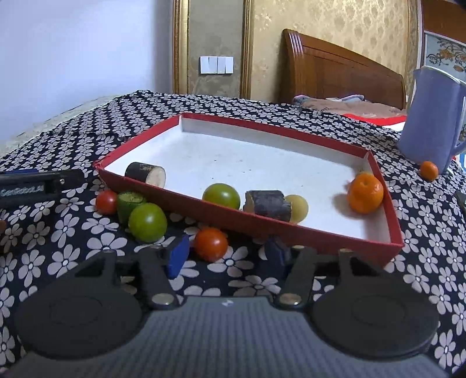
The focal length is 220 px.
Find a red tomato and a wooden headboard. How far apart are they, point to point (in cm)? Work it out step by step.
Red tomato: pixel (210, 243), depth ≈ 14.7 cm
Wooden headboard: pixel (343, 67), depth ≈ 120.6 cm
Difference across the image ≈ 120.7 cm
Depth difference = 120.6 - 14.7 = 105.9 cm
Total distance = sqrt(difference across the image^2 + depth difference^2) = sqrt(120.7^2 + 105.9^2) = 160.6 cm
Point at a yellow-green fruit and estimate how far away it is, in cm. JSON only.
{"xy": [299, 206], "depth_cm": 18.6}
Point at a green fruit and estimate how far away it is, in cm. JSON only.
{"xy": [148, 222], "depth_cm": 16.5}
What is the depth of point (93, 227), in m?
0.167
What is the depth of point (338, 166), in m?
0.291
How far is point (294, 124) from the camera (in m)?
0.457
